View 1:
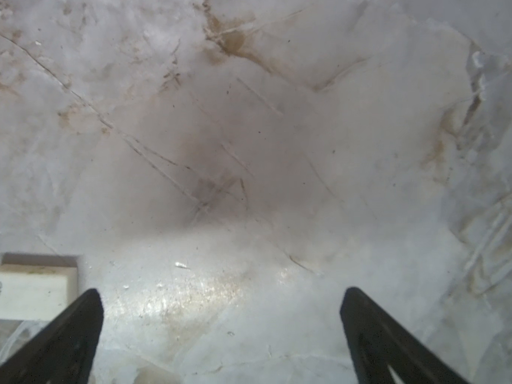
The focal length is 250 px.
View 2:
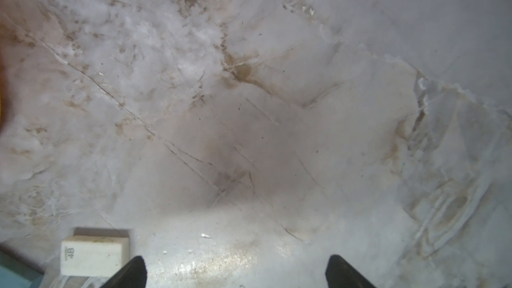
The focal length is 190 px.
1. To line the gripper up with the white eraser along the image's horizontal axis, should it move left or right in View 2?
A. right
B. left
B
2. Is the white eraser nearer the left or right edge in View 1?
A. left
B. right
A
